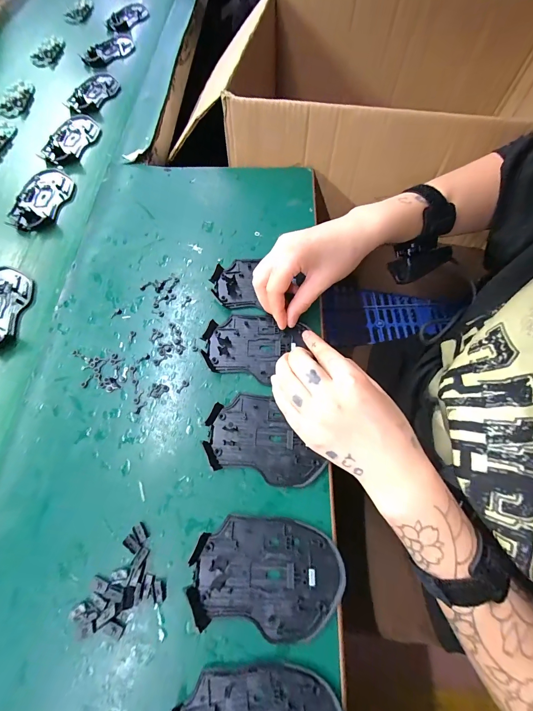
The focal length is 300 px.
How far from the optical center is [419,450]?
248 millimetres

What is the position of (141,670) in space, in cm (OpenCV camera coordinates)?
(-8.9, 21.9, 24.1)

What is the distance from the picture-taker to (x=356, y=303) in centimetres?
71.0

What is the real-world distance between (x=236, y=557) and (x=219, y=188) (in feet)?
1.363

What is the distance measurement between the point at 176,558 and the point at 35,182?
51.2 cm

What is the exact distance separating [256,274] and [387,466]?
0.208m

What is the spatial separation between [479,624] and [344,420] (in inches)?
6.72

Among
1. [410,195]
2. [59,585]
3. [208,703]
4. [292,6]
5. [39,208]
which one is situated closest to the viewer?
[208,703]

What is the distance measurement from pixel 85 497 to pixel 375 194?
0.510 metres

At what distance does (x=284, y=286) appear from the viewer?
276 mm

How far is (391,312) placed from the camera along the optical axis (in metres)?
0.707

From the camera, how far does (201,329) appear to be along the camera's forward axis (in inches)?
12.81

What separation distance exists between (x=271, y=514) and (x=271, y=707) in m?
0.112

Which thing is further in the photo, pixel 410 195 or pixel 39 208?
pixel 39 208

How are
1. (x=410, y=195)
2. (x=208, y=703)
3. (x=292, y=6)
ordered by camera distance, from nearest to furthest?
(x=208, y=703) → (x=410, y=195) → (x=292, y=6)

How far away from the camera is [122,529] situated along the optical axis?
267 millimetres

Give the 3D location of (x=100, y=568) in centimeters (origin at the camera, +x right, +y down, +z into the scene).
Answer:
(-13.2, 16.5, 26.0)

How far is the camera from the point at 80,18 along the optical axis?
57.5cm

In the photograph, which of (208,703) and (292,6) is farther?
(292,6)

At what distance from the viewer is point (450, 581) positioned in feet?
0.804

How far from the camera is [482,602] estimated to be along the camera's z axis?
0.241m

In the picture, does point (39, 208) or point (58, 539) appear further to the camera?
point (39, 208)

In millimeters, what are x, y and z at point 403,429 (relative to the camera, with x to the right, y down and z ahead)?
(107, 55, 245)
